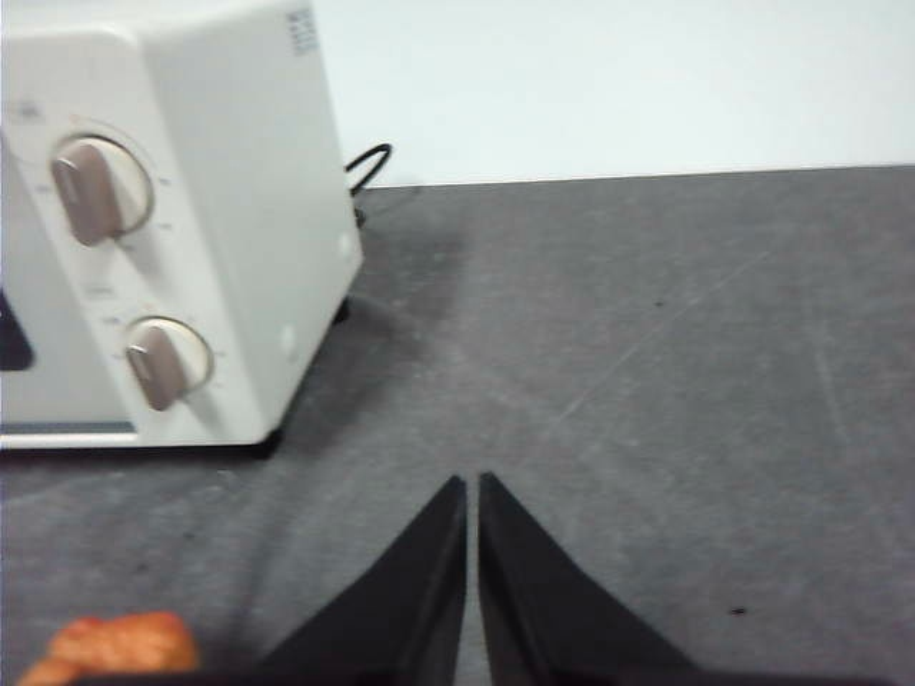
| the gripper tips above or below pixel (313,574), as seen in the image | Above. |
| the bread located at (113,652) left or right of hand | Left. |
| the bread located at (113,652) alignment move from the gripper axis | 115 mm left, 96 mm down. |
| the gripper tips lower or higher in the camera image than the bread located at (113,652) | Higher. |
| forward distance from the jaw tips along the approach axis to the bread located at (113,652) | 53 mm. |
